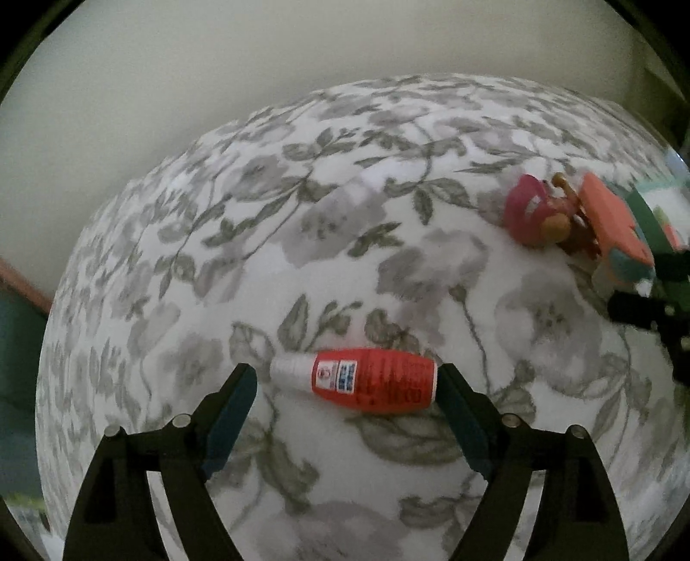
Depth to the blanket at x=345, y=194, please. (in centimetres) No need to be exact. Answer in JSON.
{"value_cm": 17}
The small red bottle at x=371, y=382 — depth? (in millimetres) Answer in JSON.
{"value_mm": 101}
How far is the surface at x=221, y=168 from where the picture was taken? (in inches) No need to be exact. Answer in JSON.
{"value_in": 10}
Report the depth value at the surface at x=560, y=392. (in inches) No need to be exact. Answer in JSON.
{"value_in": 4}
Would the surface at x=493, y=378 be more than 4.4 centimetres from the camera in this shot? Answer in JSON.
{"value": true}
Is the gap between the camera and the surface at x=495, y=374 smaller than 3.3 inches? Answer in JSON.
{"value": false}
